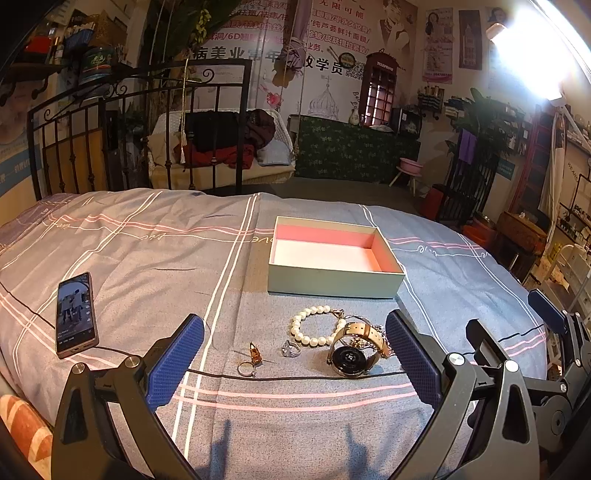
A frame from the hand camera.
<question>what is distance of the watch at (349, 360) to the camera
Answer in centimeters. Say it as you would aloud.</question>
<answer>Twenty-two centimetres</answer>
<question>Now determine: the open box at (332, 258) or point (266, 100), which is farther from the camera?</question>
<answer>Point (266, 100)</answer>
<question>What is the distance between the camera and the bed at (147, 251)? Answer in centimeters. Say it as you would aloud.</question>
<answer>Thirty-six centimetres</answer>
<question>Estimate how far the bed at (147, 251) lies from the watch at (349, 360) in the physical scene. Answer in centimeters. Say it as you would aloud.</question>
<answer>Thirty-nine centimetres</answer>
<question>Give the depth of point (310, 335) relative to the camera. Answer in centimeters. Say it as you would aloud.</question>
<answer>Twenty-six centimetres</answer>
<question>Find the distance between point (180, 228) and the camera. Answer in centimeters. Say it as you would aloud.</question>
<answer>Forty-six centimetres</answer>
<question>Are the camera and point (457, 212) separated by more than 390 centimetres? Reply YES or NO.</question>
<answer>NO</answer>
